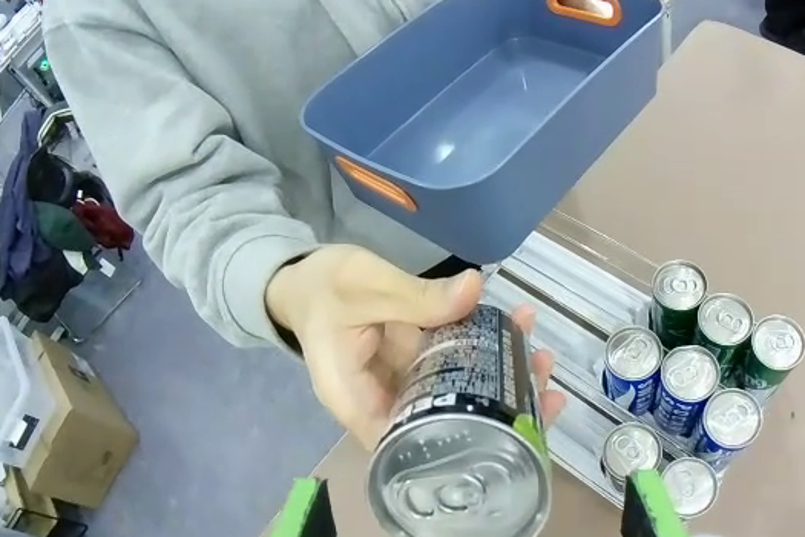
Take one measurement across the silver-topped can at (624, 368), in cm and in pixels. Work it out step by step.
Real size ~ 4.7 cm
Edges: (605, 365), (658, 374)
Apparent size = sqrt((658 - 605)**2 + (374 - 365)**2) = 54 px
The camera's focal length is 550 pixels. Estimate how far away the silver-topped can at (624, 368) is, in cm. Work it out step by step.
Depth = focal length * real size / apparent size = 550 * 4.7 / 54 = 47.9 cm
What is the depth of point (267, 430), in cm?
168.4
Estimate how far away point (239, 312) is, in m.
0.328
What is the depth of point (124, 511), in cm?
166.3
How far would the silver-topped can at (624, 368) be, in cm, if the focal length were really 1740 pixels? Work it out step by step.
Depth = focal length * real size / apparent size = 1740 * 4.7 / 54 = 151.4 cm
